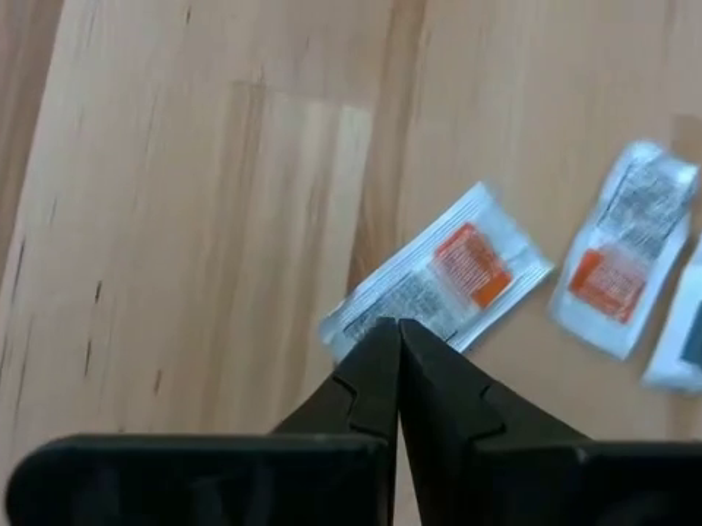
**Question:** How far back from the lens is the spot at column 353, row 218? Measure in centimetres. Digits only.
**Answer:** 13.1

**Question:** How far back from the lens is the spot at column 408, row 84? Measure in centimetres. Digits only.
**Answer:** 13.7

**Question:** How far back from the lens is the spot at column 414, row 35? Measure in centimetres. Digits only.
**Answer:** 13.8

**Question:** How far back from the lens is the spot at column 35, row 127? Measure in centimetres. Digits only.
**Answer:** 12.3

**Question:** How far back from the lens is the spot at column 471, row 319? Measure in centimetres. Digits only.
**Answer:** 13.1

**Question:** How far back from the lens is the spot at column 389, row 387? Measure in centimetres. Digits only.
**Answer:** 7.2

